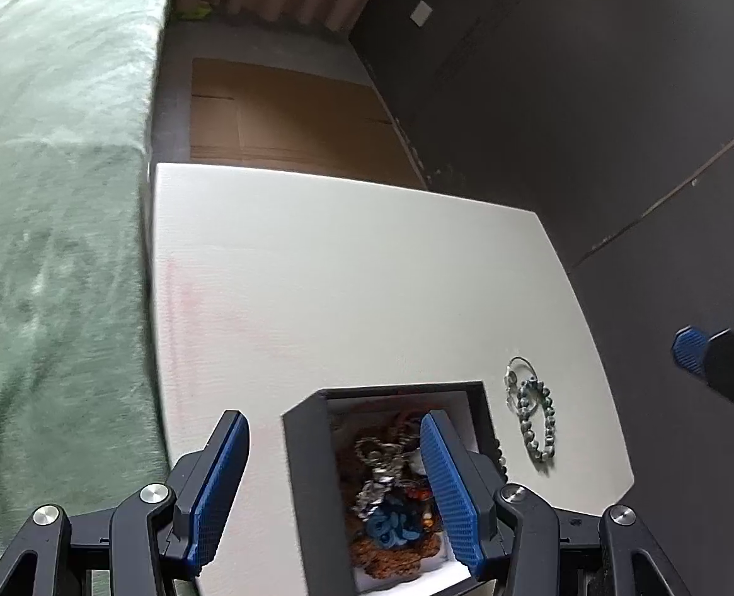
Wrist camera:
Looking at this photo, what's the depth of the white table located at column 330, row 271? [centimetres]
27.3
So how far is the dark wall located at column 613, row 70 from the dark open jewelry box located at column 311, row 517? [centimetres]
94.2
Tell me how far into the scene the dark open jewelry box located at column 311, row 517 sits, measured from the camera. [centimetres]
16.3
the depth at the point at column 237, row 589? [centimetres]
14.8
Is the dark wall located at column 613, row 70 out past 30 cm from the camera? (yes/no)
Yes
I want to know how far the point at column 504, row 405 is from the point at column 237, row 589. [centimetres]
23.9
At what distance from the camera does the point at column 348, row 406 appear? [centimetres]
19.2
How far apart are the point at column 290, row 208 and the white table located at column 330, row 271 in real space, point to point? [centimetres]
5.9
